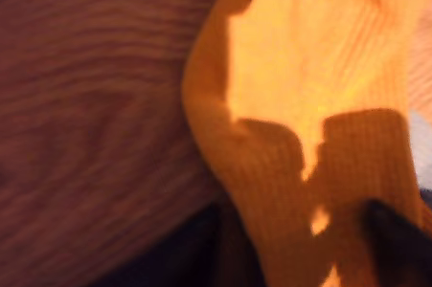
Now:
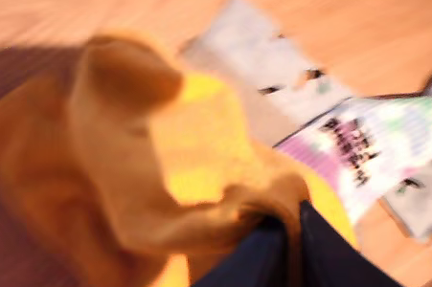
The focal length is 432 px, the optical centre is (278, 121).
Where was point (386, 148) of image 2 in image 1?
out of view
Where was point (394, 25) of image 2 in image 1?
out of view
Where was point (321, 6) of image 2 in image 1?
out of view
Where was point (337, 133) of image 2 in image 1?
out of view
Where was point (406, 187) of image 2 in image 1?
out of view
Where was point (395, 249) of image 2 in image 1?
out of view
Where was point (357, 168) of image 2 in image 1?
out of view
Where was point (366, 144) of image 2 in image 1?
out of view
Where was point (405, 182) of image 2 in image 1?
out of view
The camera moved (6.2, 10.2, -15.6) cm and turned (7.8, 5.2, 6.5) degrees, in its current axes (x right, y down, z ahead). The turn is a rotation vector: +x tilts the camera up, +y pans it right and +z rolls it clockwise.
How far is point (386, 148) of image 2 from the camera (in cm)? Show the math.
Same point in image 1: out of view, so can't triangulate
Depth ≈ 29.0 cm
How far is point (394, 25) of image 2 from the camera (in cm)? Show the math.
Same point in image 1: out of view, so can't triangulate
Depth ≈ 36.0 cm
